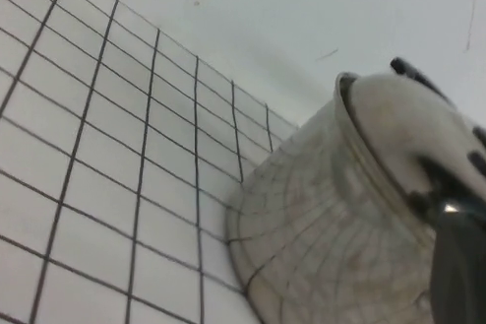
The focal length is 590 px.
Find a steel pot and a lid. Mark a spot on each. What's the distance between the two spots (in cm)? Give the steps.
Steel pot: at (331, 234), depth ≈ 36.9 cm
Lid: at (443, 161), depth ≈ 35.6 cm
Offset across the image ≈ 8.0 cm
Depth offset = 36.9 - 35.6 = 1.3 cm
Distance = sqrt(offset across the image^2 + depth offset^2) = sqrt(8.0^2 + 1.3^2) = 8.1 cm
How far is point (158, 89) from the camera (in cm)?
52.1
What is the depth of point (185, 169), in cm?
45.6
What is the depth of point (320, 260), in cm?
37.0
